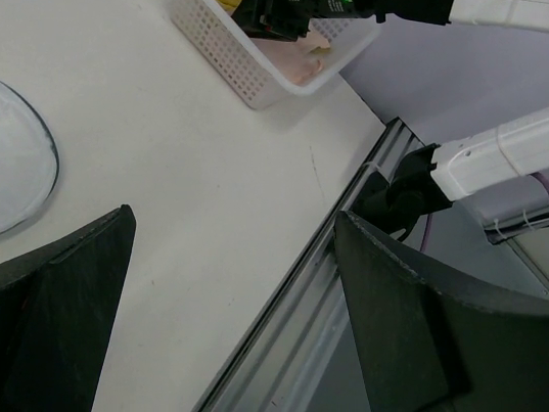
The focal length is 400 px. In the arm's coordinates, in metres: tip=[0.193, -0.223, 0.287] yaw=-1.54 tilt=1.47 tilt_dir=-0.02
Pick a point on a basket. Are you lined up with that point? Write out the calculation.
Basket: pixel (258, 82)
Spot straight below the gripper: (79, 334)
Gap right in the image ~ 0.138 m
Gap up in the image ~ 0.318 m
Image right, in the arm's axes = (cos(yaw), sin(yaw)) = (cos(-1.54), sin(-1.54)) = (0.031, -1.000)
Image up, in the arm's axes = (-sin(yaw), cos(yaw)) = (1.000, 0.031)
Move = gap right * image right + gap up * image up = 0.138 * (0.031, -1.000) + 0.318 * (1.000, 0.031) = (0.322, -0.128) m
Goal = tip + move = (0.193, -0.223) + (0.322, -0.128) = (0.515, -0.351) m
Distance to move = sqrt(0.322**2 + (-0.128)**2) = 0.347 m
Lined up (within 0.02 m)? 0.347 >= 0.02, so no
